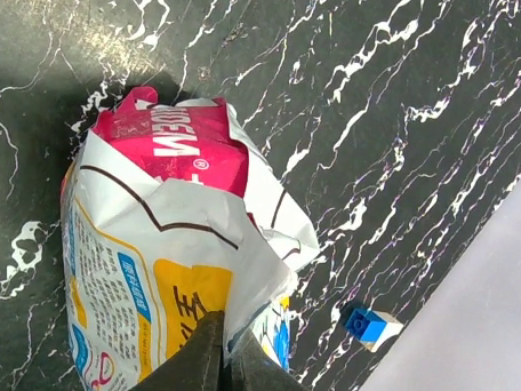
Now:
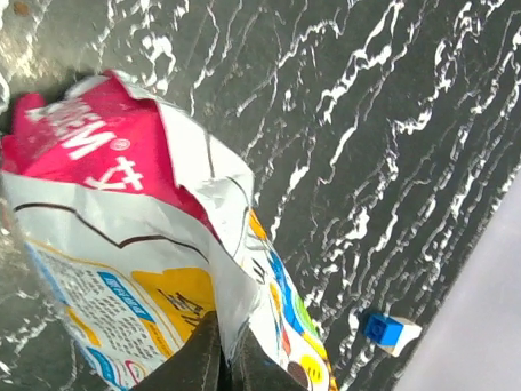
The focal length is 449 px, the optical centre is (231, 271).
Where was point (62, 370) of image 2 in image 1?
[15, 352]
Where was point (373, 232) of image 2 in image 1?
[368, 224]
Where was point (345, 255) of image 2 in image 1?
[336, 246]
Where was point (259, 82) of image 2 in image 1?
[265, 48]
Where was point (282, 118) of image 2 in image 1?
[287, 92]
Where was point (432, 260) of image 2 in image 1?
[424, 256]
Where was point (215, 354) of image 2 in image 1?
on the gripper
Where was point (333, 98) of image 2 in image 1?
[345, 75]
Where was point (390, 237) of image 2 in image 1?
[385, 230]
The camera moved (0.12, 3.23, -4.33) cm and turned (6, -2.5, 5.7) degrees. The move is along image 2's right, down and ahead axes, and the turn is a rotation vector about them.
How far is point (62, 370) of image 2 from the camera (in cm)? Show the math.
Match in image 1: (15, 352)
Lens distortion: small
Without the rotation = (15, 352) rotated by (-6, 2.5, -5.7) degrees = (45, 420)
Disparity in y = 420 - 370 = 50 px
Pixels from centre = 420 - 271 = 149 px
Depth = (focal length · move down - pixels from centre · move ahead) / disparity = (449 · 3.23 - 149 · (-4.33)) / 50 = (1450.27 - (-645.17)) / 50 = 2095.44 / 50 = 41.9 cm
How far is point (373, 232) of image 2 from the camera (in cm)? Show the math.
Match in image 1: (368, 224)
Lens distortion: small
Without the rotation = (368, 224) rotated by (-6, 2.5, -5.7) degrees = (386, 256)
Disparity in y = 256 - 232 = 24 px
Pixels from centre = 256 - 271 = -15 px
Depth = (focal length · move down - pixels from centre · move ahead) / disparity = (449 · 3.23 - (-15) · (-4.33)) / 24 = (1450.27 - 64.95) / 24 = 1385.32 / 24 = 57.7 cm
